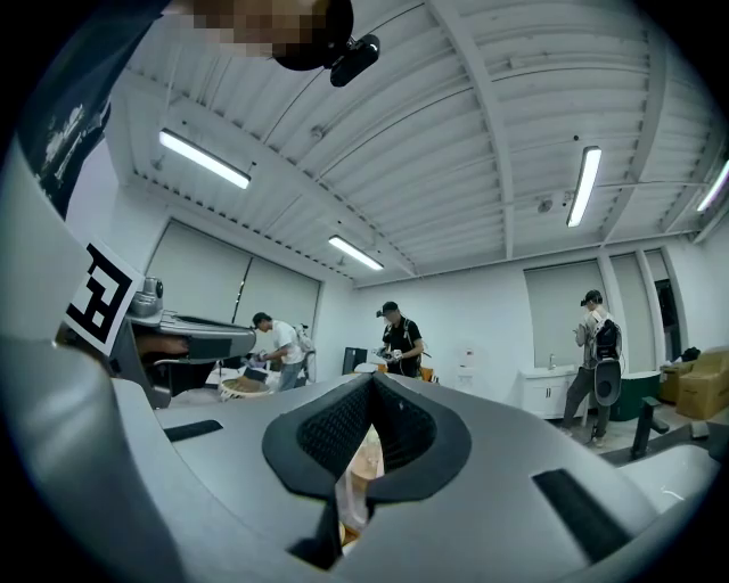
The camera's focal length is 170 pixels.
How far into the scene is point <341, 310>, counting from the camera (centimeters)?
About 443.9 cm.
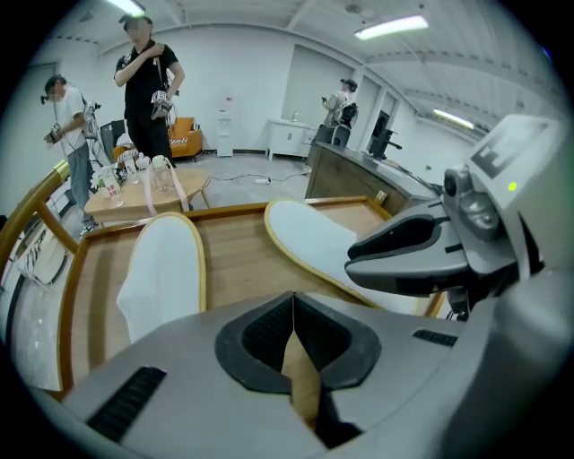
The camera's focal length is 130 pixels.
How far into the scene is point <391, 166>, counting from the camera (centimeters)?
About 68.9 cm.
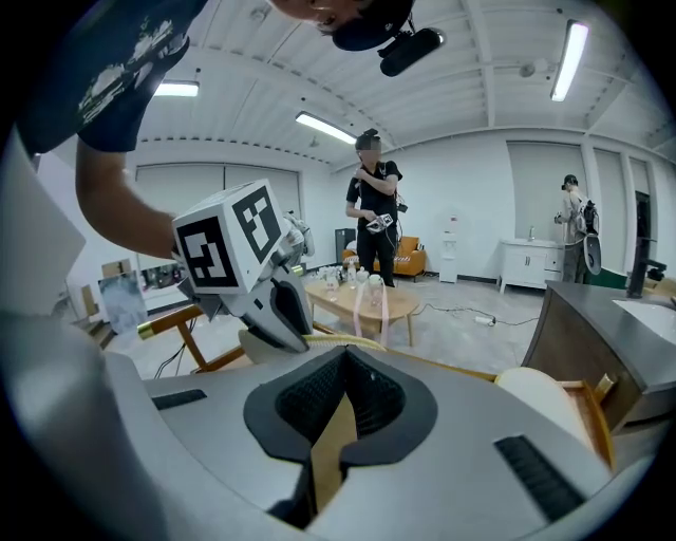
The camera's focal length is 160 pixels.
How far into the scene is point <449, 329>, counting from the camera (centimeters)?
About 131.4 cm.
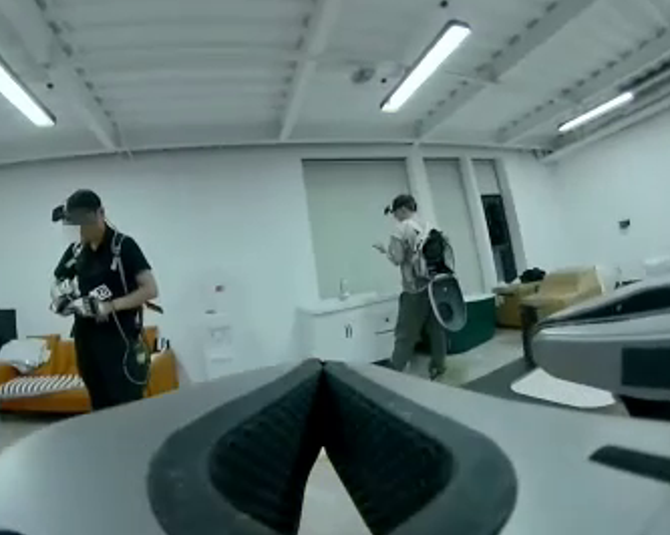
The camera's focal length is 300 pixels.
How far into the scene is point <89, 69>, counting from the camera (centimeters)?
About 163.7 cm.
